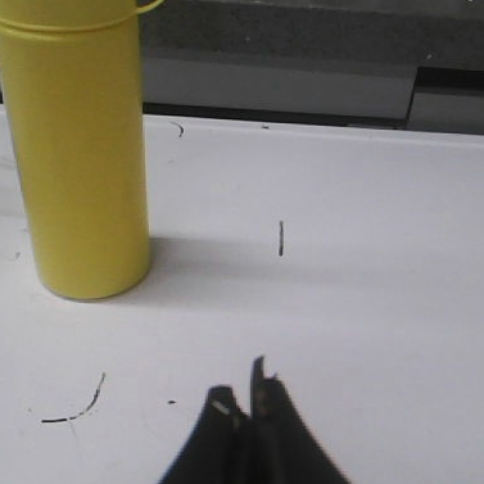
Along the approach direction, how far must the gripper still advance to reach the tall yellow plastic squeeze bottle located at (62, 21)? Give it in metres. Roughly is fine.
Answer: 0.17
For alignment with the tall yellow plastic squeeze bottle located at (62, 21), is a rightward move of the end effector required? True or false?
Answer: false
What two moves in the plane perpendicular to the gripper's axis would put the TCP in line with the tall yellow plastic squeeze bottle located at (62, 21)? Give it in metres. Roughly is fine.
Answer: left: 0.07 / up: 0.07
